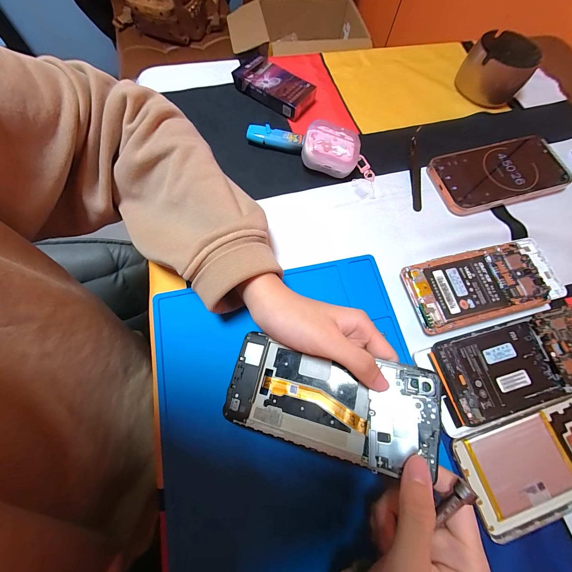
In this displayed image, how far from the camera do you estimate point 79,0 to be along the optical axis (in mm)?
894

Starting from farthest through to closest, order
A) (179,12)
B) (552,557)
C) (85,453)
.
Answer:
(179,12) > (85,453) > (552,557)

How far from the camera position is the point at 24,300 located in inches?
8.45

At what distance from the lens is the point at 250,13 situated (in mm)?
743

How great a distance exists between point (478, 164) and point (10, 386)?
1.775ft

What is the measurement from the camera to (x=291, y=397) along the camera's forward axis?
0.20m

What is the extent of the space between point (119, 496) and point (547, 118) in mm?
756

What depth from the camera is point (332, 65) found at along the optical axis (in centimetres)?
38.5

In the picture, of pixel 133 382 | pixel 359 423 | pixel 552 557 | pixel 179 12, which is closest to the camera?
pixel 359 423

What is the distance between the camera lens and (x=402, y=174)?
12.68 inches

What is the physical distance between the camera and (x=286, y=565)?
0.633ft

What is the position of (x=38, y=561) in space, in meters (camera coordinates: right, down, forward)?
(-0.182, 0.203, 0.190)

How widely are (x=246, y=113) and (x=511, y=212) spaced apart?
35.7 centimetres

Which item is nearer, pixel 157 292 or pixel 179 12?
pixel 157 292

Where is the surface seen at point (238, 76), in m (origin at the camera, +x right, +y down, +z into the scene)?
(-0.064, -0.279, 0.344)

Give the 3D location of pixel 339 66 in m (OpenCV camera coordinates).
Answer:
(0.080, -0.328, 0.387)

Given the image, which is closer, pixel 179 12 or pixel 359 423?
pixel 359 423

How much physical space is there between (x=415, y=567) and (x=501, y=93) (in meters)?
0.53

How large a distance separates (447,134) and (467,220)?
13.3 centimetres

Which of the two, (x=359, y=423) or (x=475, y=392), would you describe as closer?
(x=359, y=423)

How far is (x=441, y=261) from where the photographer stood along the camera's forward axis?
0.27m

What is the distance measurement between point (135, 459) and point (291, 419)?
0.28 meters

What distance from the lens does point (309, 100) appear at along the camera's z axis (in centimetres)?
34.4
